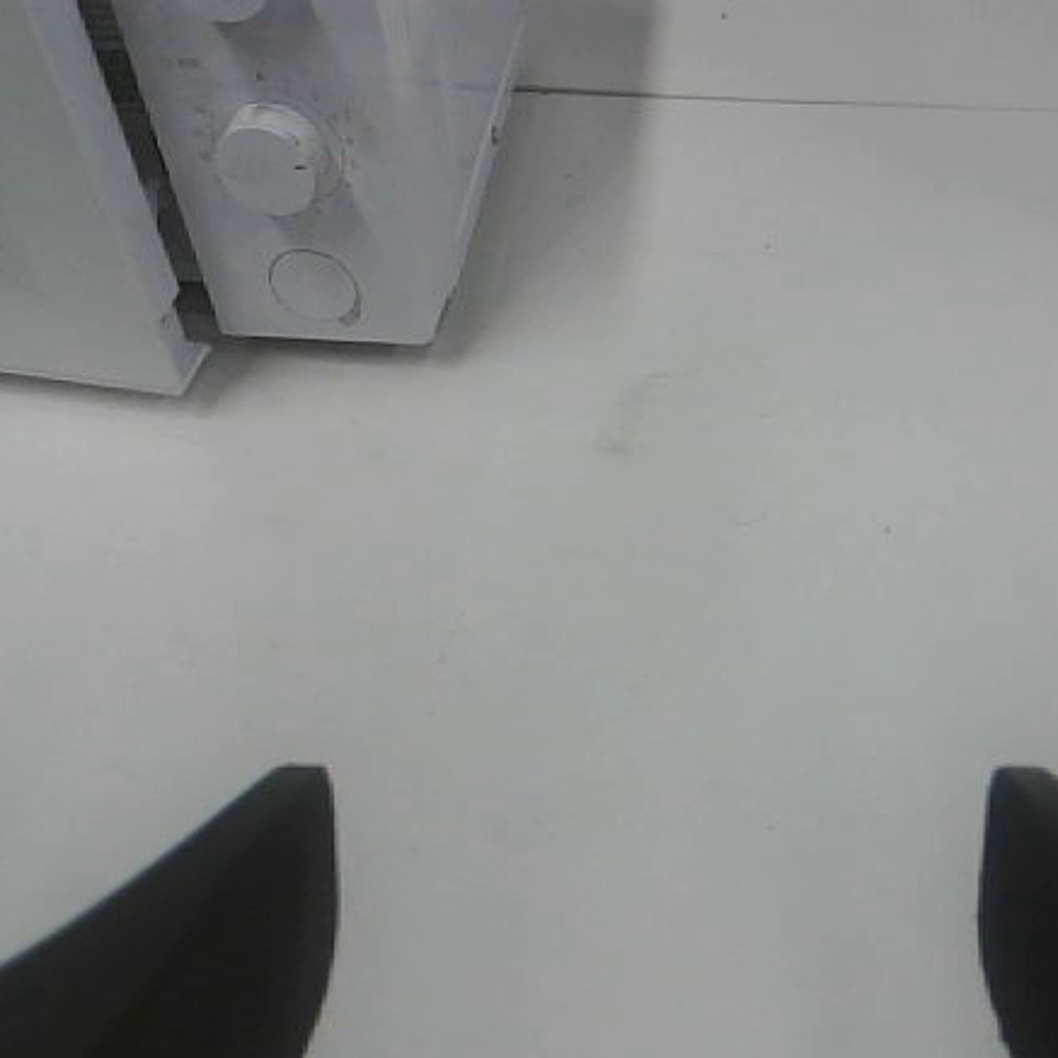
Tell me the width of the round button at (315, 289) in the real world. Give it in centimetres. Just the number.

3.6

